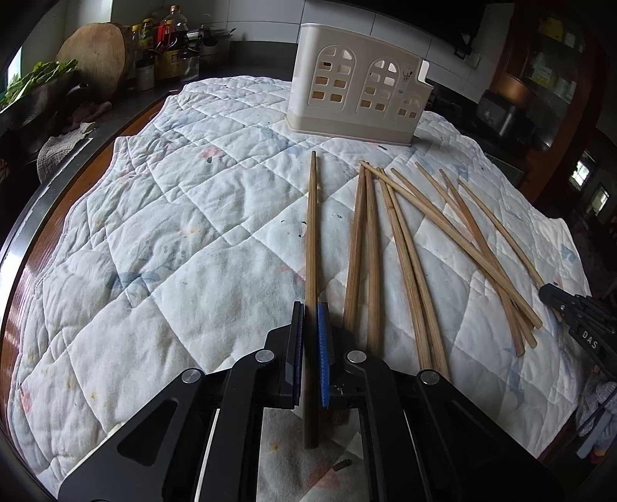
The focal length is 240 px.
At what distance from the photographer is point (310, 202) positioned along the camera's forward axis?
7.16 inches

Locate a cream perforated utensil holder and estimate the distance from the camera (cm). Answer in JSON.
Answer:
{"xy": [354, 104], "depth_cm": 25.1}

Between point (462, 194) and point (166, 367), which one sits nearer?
point (166, 367)

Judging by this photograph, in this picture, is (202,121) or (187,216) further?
(202,121)

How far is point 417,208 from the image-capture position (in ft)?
0.692

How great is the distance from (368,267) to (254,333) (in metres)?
0.083

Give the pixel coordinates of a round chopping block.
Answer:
(96, 53)

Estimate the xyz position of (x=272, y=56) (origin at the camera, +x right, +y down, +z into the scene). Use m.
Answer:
(-0.171, -0.862, 0.793)

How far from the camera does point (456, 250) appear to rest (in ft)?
0.602

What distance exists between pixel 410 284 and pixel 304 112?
22.8 cm

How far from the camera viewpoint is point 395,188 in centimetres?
21.4

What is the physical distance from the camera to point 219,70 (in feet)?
2.163

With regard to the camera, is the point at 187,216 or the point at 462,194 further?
the point at 462,194

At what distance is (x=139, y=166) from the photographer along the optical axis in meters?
0.190

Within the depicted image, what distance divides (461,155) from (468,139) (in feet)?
0.623

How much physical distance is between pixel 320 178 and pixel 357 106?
13.0 centimetres

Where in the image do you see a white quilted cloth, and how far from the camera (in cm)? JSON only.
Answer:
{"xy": [154, 251], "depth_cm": 13.4}

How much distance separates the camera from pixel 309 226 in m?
0.165

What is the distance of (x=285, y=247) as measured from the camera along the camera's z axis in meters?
0.154

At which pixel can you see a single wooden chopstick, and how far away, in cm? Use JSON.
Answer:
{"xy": [311, 231], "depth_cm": 16.1}

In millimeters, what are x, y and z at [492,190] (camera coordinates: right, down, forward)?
(304, -98, 305)
